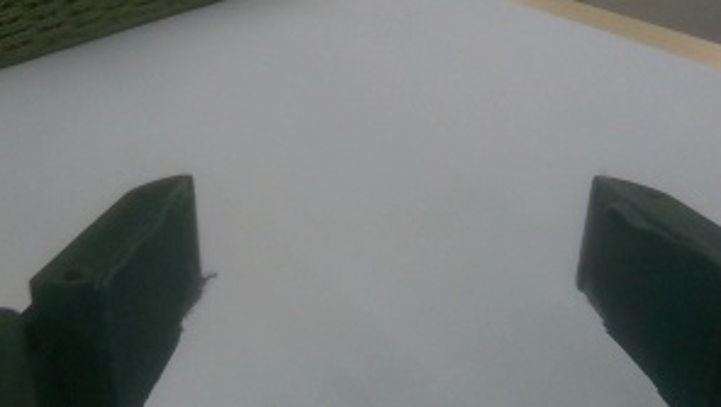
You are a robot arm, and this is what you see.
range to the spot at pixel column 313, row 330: 21.0cm
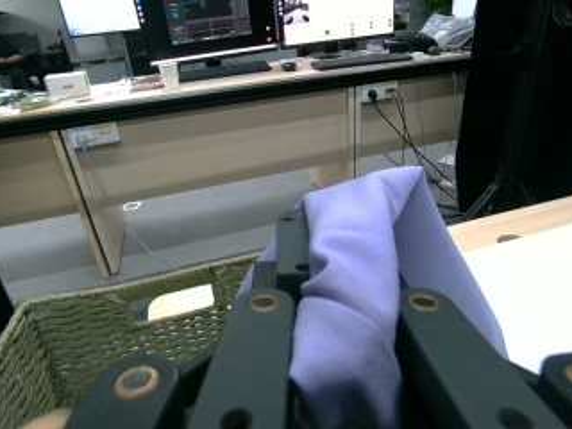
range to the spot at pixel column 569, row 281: 47.8cm
